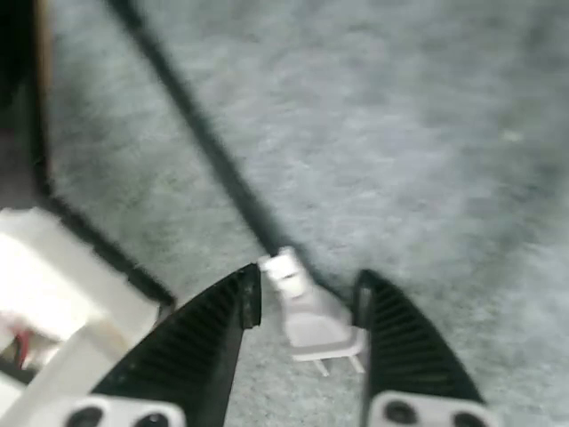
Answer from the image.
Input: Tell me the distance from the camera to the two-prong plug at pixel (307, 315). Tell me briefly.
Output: The two-prong plug at pixel (307, 315) sits about 4.7 in away.
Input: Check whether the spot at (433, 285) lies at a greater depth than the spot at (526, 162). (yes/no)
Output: Yes.
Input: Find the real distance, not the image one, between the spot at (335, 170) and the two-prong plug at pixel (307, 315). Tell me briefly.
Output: Estimated: 1.8 in.
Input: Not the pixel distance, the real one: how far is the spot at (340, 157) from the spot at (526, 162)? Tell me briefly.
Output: That's roughly 1.5 in.
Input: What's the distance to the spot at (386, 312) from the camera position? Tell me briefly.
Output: Depth: 4.1 in.
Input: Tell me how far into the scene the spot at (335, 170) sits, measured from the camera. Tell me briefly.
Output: The spot at (335, 170) sits about 3.8 in away.
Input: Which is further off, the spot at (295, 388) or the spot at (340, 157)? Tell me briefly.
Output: Probably the spot at (295, 388).
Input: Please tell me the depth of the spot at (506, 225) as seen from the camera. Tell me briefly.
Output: I'd estimate 3.7 in.
